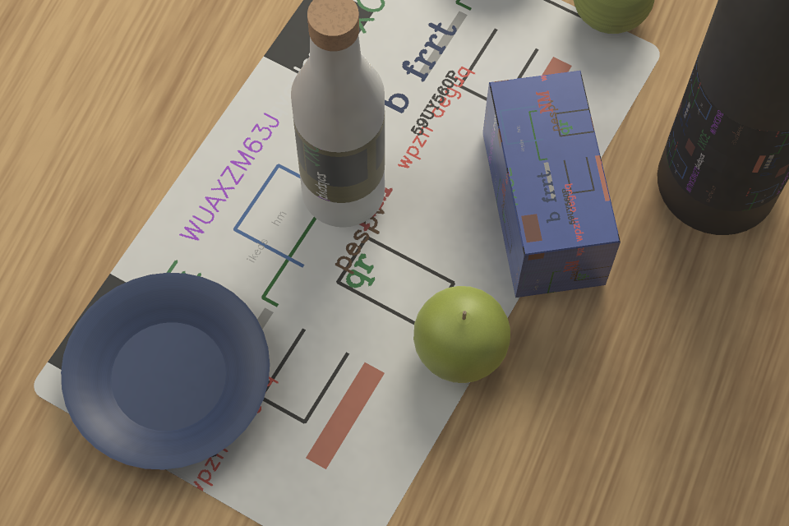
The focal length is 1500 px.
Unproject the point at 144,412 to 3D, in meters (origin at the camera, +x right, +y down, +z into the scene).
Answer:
(-0.169, 0.101, 1.016)

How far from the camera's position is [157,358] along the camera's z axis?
1.031m

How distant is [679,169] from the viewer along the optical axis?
103.5 centimetres

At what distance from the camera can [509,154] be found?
1016 millimetres

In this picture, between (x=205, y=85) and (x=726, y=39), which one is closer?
(x=726, y=39)

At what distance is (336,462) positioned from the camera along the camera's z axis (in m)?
1.007

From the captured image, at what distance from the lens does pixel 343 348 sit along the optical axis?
103.9cm

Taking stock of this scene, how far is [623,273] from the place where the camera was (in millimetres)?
1064

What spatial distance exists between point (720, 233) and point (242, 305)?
343mm

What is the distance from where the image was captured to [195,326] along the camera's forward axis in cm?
104.1

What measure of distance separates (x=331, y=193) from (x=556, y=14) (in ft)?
0.822

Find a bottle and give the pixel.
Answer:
[339,120]

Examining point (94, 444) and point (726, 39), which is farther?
point (94, 444)

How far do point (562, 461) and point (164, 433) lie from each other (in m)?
0.267

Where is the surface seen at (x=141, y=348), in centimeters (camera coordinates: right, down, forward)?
(-17.4, 5.8, 103.4)

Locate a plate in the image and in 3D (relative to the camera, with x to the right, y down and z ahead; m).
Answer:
(165, 371), at (-0.156, 0.074, 1.028)

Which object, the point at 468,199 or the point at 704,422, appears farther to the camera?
the point at 468,199

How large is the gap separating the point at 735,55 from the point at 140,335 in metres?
0.441

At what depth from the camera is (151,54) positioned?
1133 mm
